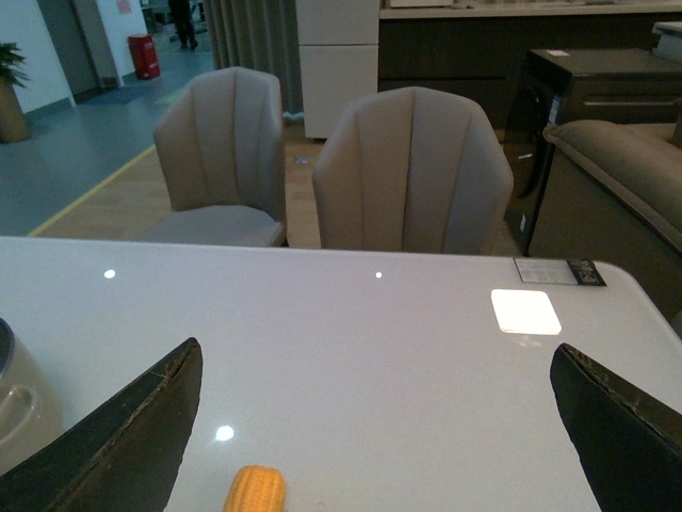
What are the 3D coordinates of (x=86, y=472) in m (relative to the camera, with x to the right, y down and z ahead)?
(-0.037, 0.031, 0.062)

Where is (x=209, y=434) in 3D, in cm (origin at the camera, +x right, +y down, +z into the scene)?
(-14.9, 19.6, 47.6)

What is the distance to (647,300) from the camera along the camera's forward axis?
67.9cm

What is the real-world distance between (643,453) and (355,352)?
525 mm

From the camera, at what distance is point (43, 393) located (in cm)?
42.4

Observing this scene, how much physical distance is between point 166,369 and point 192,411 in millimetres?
14

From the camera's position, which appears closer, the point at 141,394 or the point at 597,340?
the point at 141,394

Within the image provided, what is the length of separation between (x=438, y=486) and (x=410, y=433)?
2.56 inches

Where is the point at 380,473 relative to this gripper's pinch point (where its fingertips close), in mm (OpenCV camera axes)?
(33, 198, 339)

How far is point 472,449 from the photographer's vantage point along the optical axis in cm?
46.4

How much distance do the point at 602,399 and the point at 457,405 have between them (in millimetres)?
464

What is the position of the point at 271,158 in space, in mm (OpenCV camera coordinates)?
(-197, -289, 1193)

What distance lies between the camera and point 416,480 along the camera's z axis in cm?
43.5

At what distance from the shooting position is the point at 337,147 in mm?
969

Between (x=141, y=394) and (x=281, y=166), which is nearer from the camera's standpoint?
(x=141, y=394)

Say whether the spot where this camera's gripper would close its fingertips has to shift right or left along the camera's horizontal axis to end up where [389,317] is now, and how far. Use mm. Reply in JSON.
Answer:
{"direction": "right", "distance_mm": 66}

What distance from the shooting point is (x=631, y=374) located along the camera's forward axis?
0.555 m

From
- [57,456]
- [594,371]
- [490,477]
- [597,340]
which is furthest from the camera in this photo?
[597,340]

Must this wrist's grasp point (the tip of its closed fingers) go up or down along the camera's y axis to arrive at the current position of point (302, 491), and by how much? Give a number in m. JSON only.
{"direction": "down", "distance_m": 0.205}

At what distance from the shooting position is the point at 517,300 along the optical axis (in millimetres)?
683

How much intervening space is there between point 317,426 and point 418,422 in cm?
11.8

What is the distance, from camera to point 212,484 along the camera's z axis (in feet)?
1.373

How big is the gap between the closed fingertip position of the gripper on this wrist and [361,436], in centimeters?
41.5

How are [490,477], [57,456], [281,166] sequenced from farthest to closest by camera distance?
[281,166] > [490,477] > [57,456]

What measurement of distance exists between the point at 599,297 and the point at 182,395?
752 millimetres

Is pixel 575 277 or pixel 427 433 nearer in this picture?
pixel 427 433

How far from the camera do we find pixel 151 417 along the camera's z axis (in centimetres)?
7.6
